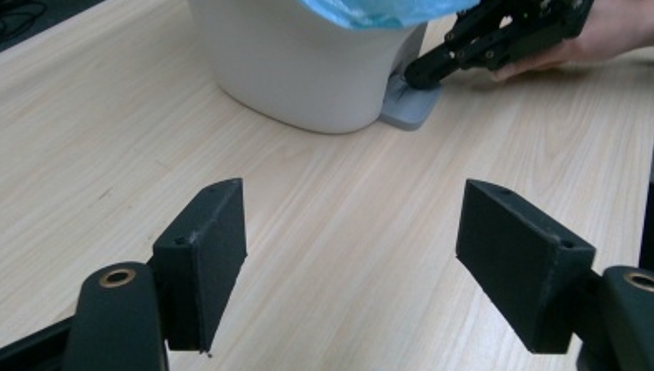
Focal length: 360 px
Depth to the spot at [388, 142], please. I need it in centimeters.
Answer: around 30.0 cm
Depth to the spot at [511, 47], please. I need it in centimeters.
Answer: around 27.0 cm
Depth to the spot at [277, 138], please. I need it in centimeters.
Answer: around 30.2 cm
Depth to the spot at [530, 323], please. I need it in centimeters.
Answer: around 7.5 cm
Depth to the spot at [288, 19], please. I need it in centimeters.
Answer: around 21.9 cm
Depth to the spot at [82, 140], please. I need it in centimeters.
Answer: around 30.2 cm
